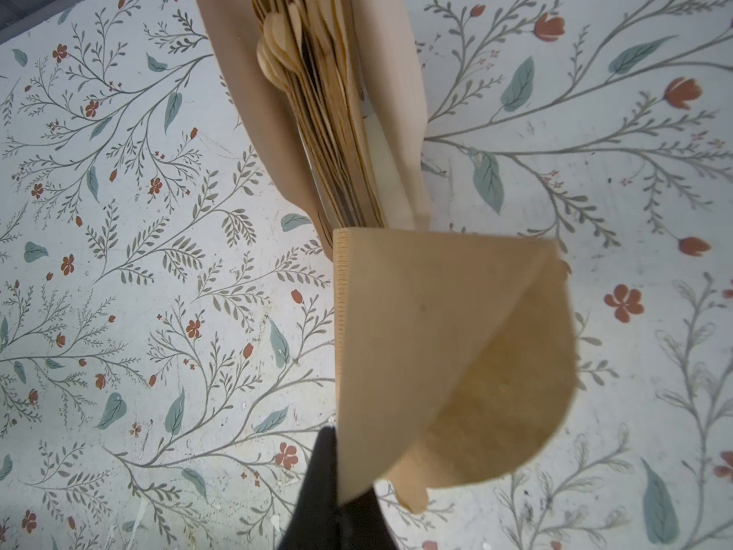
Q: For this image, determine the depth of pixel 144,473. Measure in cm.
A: 21.9cm.
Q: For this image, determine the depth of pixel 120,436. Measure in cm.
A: 22.5cm.
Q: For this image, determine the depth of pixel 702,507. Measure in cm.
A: 16.1cm.
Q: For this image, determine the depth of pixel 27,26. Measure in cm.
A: 28.0cm.
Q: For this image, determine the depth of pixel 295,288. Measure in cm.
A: 20.6cm.
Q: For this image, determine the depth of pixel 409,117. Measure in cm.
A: 12.4cm.
